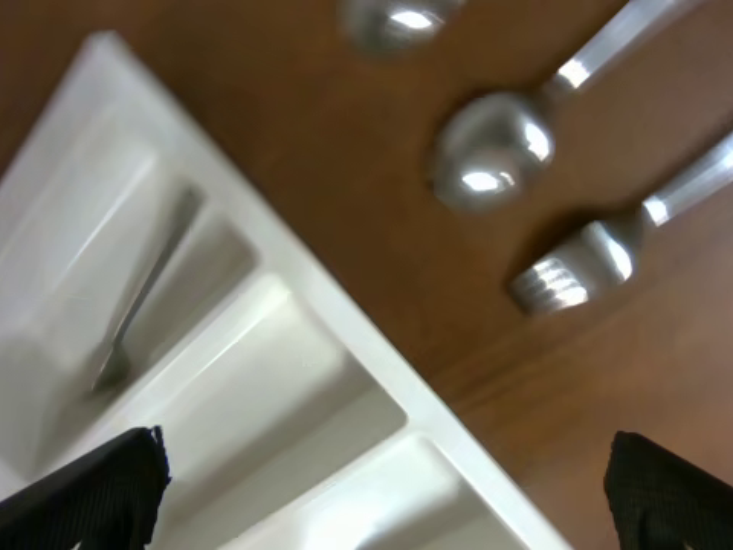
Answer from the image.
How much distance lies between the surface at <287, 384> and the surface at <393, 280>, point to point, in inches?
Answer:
4 inches.
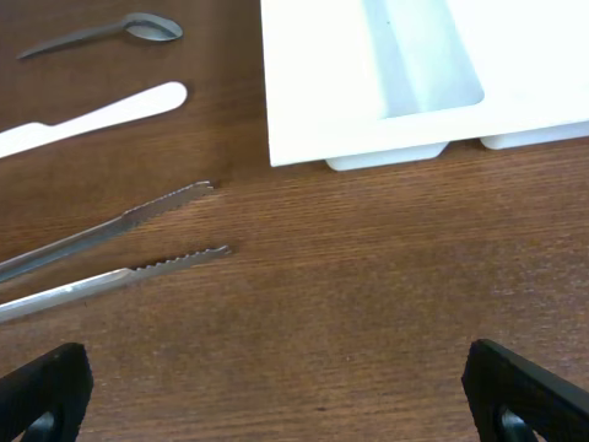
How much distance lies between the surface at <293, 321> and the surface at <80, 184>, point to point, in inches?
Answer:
6 inches.
